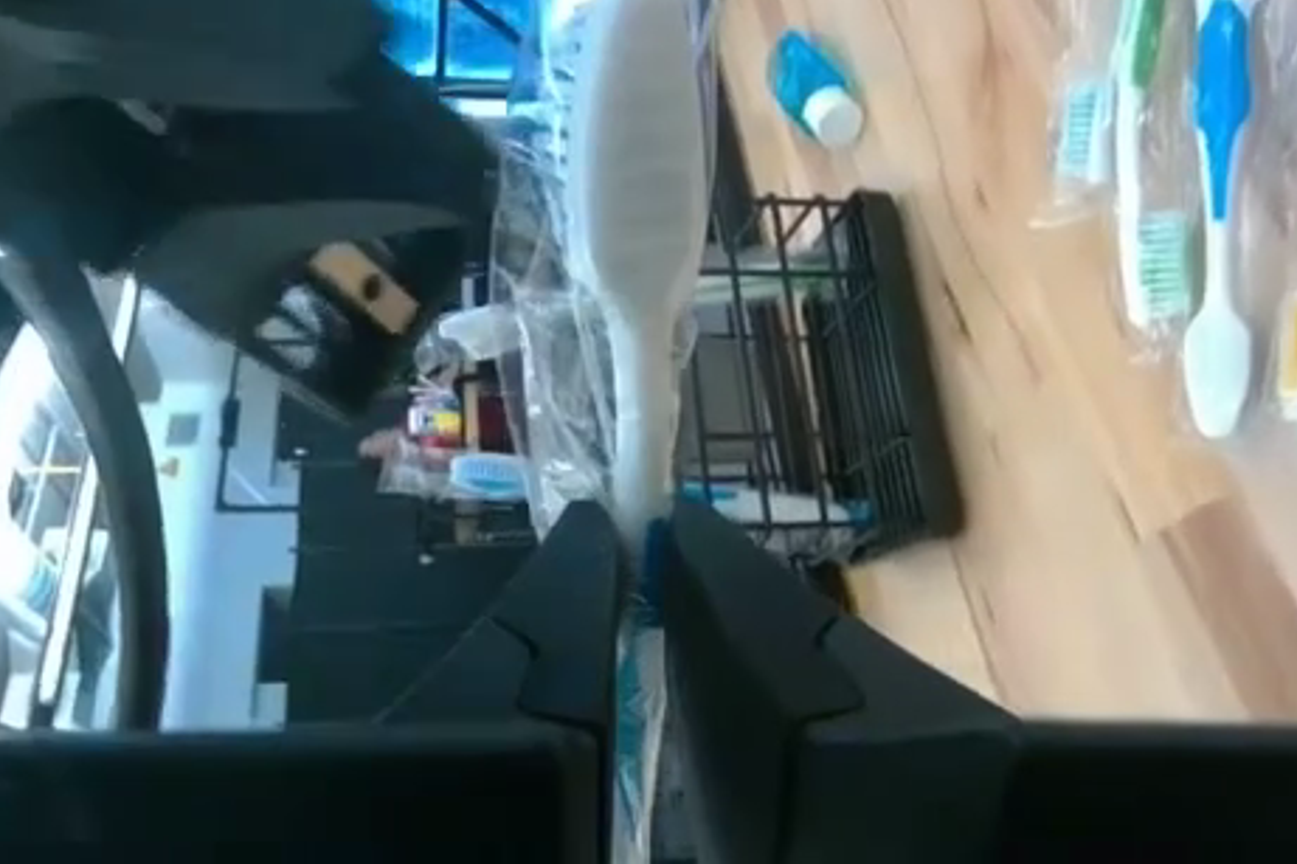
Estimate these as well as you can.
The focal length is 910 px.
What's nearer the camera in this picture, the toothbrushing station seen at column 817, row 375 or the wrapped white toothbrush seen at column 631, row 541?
wrapped white toothbrush
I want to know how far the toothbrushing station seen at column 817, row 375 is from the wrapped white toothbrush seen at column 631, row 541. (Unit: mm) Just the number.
364
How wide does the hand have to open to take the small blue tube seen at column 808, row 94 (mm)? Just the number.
37
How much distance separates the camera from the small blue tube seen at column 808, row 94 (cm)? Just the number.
45.4
